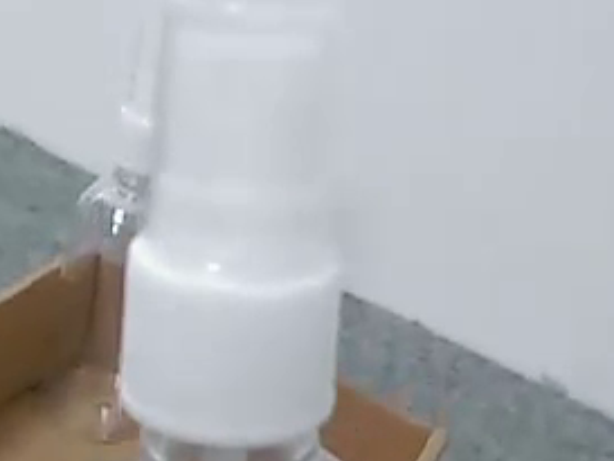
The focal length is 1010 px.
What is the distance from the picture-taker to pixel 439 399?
1.508 ft

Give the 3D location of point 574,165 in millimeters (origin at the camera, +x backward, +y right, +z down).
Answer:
(-453, 116, -28)

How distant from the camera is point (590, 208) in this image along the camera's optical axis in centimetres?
45.7

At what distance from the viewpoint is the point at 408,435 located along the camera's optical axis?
35.7cm

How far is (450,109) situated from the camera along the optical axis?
0.465 m

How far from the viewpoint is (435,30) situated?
0.455 metres

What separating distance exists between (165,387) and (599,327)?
413 millimetres

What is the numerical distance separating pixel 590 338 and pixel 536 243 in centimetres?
5.2

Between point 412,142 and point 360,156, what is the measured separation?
27 mm

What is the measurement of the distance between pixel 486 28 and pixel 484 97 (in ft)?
0.097

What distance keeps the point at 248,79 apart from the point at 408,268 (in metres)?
0.421

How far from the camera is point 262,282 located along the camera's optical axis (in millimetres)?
85

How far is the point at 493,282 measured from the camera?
1.599 feet

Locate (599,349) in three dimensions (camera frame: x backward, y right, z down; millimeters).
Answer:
(-479, 137, 56)

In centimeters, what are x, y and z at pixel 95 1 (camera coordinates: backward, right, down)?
(-51.6, -10.5, -11.2)

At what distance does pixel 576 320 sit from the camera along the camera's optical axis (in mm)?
479

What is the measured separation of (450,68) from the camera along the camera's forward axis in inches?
18.06
